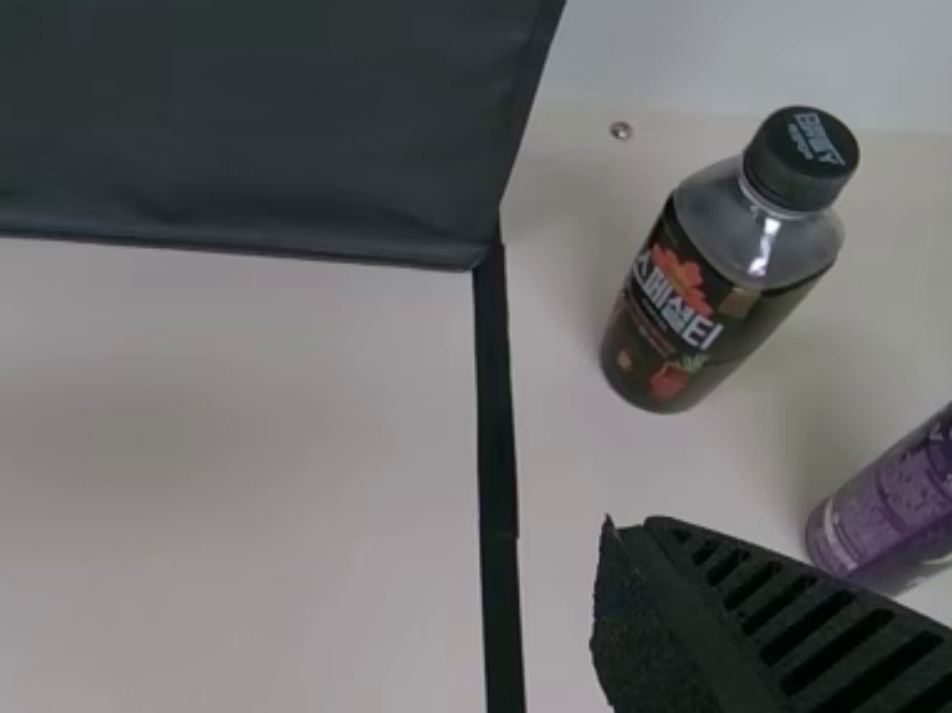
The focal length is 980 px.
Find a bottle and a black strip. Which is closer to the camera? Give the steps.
Bottle: at (746, 237), depth ~ 40.2 cm
Black strip: at (493, 363), depth ~ 51.8 cm
Compare the depths: 40.2 < 51.8
Closer: bottle
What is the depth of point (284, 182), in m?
0.492
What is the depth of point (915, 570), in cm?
43.5
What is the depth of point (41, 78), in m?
0.435
